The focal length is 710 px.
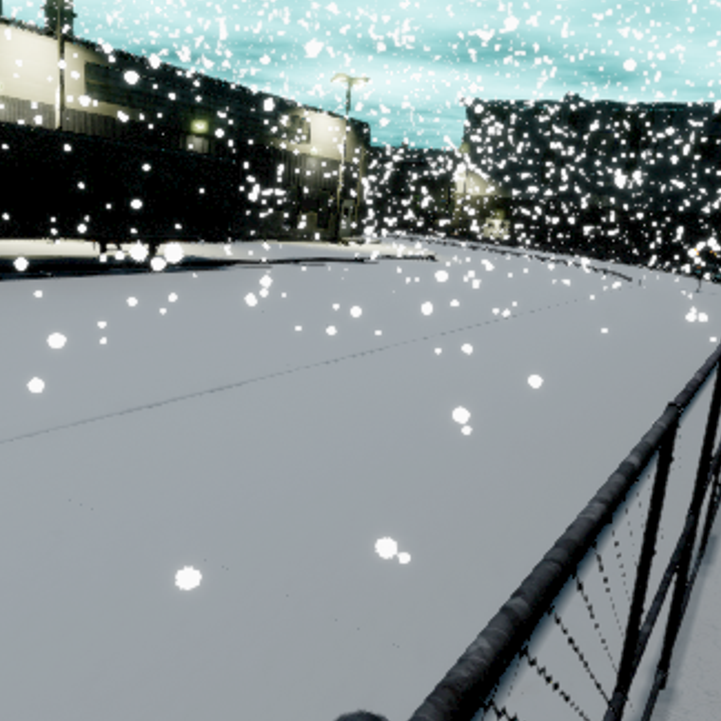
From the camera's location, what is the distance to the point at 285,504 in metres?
6.08

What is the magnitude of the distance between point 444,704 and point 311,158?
1749 inches

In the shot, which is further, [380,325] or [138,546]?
[380,325]

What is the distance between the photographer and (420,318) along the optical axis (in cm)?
1879

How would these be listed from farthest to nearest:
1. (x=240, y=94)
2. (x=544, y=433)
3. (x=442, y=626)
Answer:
(x=240, y=94)
(x=544, y=433)
(x=442, y=626)

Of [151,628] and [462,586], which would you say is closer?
[151,628]

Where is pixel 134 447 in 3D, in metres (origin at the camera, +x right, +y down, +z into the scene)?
(-2.23, 0.84, 7.05)

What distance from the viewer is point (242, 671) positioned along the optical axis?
13.0 ft

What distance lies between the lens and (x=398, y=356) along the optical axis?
41.1 feet

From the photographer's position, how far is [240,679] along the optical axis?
3881 millimetres

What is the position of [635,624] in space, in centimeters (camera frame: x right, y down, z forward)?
(87, 84, 227)

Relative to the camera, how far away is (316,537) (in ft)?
18.2

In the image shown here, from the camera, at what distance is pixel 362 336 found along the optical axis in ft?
50.8

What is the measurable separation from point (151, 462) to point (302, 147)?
125 feet

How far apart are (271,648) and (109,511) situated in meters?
2.12

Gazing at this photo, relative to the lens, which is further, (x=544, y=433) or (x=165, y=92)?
(x=165, y=92)

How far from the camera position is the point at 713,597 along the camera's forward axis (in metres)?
5.50

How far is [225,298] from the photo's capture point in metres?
18.8

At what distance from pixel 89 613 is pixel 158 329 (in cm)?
1025

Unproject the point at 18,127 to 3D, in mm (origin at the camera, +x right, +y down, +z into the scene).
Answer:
(-8521, -5834, 17617)

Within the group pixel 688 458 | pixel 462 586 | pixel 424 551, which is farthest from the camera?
pixel 688 458

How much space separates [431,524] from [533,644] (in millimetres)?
1246

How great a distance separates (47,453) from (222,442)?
1665 mm
